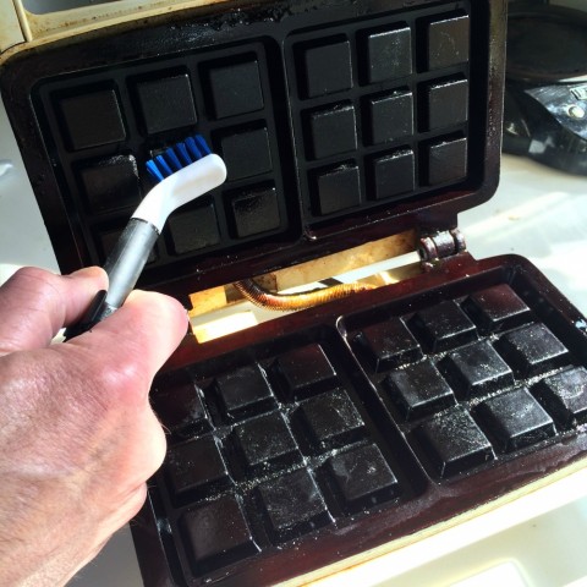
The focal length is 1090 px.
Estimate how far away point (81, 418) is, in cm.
40.2
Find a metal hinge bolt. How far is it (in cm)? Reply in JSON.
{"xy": [440, 247], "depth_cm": 58.9}
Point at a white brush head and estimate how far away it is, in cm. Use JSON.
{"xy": [181, 190], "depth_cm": 50.1}
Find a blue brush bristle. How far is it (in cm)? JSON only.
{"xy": [177, 157], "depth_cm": 50.4}
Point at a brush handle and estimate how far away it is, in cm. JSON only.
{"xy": [119, 273], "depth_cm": 47.0}
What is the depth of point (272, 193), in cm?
54.1
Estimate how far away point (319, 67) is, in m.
0.514
